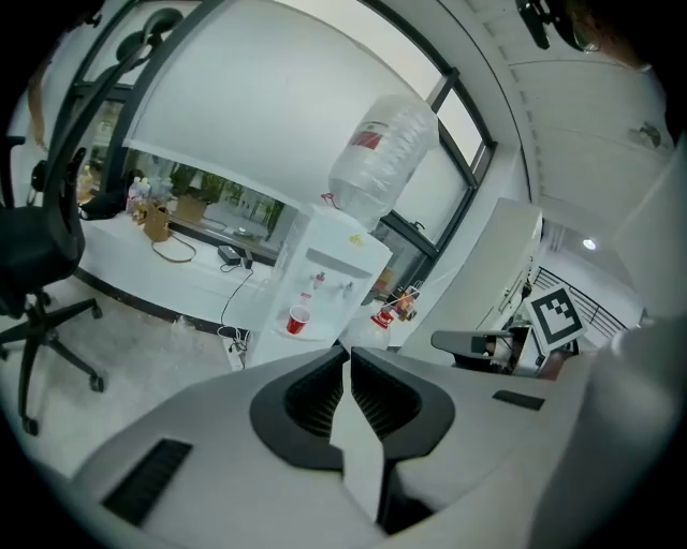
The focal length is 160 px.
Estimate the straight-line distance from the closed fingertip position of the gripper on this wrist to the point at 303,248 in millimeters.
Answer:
354

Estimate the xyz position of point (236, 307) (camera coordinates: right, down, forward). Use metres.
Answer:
(-0.548, 0.176, 0.722)

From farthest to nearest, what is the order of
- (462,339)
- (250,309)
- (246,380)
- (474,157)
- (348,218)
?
(474,157)
(250,309)
(348,218)
(462,339)
(246,380)

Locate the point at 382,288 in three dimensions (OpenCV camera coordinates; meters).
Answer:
(0.358, 0.157, 1.515)

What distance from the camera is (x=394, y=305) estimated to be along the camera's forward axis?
57.29 inches

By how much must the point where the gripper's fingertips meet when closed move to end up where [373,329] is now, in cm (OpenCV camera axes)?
(15.0, 27.0, 76.8)

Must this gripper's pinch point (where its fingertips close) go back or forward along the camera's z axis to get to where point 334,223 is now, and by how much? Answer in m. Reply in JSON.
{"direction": "forward", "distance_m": 0.307}

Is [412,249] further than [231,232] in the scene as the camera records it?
Yes

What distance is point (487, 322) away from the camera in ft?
3.473

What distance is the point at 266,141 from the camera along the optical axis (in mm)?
699

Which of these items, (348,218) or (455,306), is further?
(455,306)

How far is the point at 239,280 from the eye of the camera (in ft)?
2.288

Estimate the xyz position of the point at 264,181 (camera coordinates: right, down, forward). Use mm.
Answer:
(-465, -528, 811)

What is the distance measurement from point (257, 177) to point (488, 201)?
77.52 inches

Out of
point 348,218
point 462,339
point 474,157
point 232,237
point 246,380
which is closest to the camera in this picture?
point 246,380

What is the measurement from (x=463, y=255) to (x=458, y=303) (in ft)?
1.506

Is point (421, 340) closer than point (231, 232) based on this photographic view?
No

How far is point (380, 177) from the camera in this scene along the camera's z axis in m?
0.440

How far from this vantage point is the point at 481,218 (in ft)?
4.090

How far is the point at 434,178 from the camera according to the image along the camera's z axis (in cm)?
115.4

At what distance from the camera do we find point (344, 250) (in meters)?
0.463

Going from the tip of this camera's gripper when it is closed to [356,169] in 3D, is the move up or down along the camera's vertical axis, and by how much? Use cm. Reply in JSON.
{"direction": "up", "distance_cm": 36.1}

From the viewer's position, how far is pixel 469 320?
1.119m

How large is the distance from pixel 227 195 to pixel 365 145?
89.0cm

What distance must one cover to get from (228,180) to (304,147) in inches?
19.40

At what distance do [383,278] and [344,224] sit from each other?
1.264 m

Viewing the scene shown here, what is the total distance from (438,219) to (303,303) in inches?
58.11
